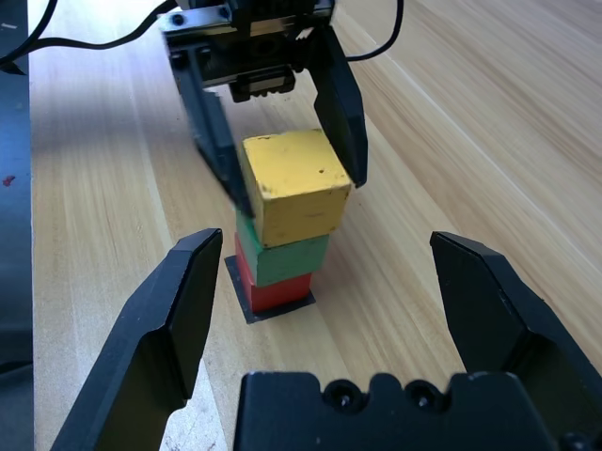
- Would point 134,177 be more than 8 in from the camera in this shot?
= yes
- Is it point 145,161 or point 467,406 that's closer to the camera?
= point 467,406
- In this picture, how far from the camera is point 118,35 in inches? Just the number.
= 16.4
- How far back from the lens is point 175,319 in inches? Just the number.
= 3.2
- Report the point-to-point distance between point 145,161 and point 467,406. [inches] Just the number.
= 12.2
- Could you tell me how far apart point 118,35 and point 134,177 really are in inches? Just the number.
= 8.7
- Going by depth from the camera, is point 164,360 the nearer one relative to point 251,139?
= yes
